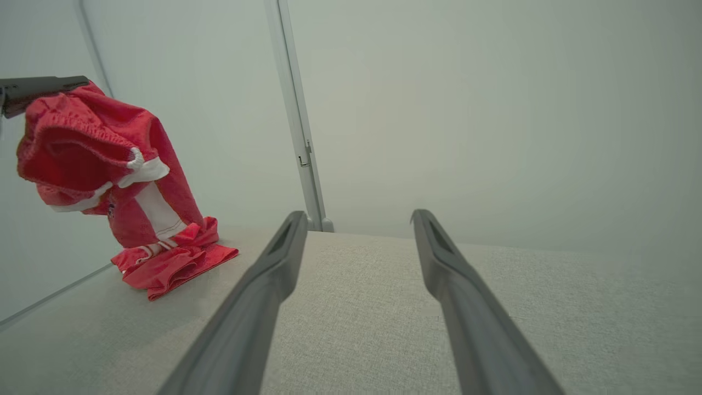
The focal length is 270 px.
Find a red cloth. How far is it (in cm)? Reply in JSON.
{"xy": [96, 154], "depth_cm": 25.8}
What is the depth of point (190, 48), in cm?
84.2
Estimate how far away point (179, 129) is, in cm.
100.1
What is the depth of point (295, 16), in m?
0.675
